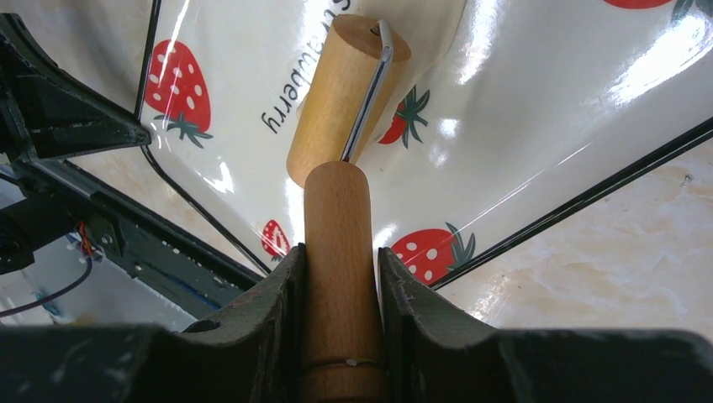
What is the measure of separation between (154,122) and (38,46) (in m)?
0.093

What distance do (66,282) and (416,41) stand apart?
797 millimetres

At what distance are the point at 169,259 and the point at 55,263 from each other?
38.0 centimetres

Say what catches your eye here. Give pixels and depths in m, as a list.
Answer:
- handle (336, 227): 0.134 m
- drum (340, 93): 0.167 m

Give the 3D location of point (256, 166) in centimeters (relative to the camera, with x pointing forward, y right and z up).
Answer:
(28.5, -7.9, 2.9)

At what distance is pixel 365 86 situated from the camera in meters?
0.163

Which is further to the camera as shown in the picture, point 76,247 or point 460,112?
point 76,247

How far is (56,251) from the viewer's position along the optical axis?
24.11 inches

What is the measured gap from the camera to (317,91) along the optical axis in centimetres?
17.3

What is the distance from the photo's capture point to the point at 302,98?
233 mm

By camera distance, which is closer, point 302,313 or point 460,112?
point 302,313

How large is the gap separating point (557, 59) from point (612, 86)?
2.7cm

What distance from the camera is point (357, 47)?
0.511 feet

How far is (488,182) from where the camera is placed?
207 mm

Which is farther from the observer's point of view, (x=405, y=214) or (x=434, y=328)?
(x=405, y=214)

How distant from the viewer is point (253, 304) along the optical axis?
87 mm

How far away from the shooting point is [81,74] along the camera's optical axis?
33.1cm

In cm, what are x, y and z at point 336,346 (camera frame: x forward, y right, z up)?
(10.5, -0.6, -4.1)
